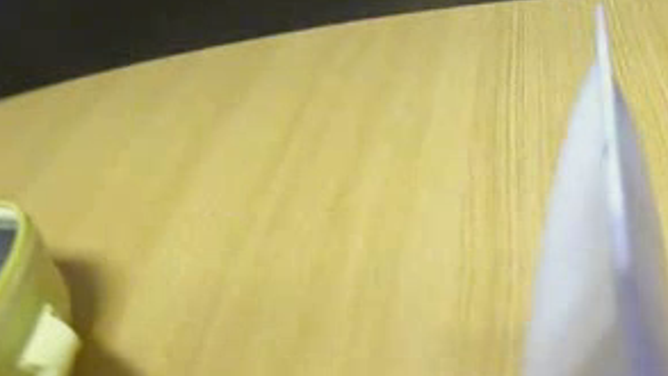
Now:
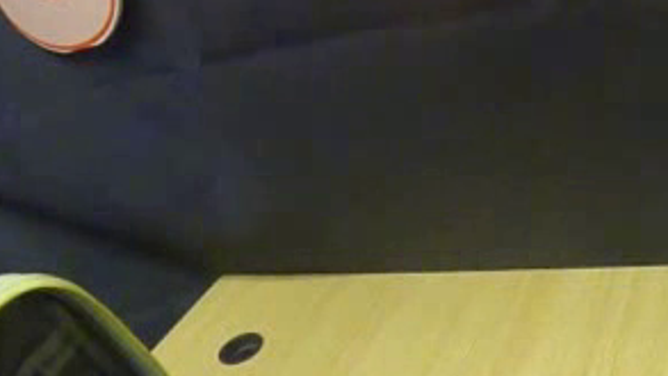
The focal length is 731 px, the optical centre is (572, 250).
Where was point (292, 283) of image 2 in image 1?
[4, 104]
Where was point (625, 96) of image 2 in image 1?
out of view
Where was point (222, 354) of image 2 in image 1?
out of view
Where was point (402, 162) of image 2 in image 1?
out of view
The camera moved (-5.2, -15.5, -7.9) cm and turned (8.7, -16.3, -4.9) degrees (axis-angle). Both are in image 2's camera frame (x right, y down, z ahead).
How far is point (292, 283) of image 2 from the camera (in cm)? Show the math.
Same point in image 1: (4, 104)
Lens distortion: too large to triangulate
Estimated depth ≈ 83.4 cm
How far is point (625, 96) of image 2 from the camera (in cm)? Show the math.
Same point in image 1: out of view, so can't triangulate
Estimated depth ≈ 55.8 cm
